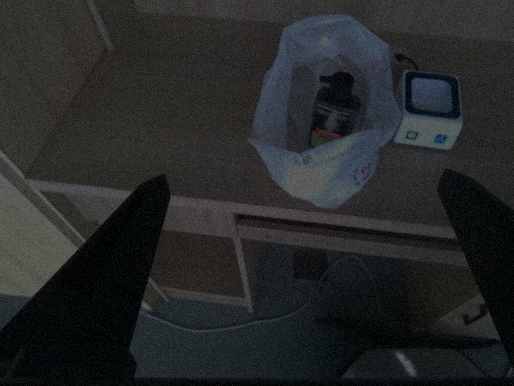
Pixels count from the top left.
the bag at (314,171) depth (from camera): 433mm.
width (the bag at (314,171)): 207mm.
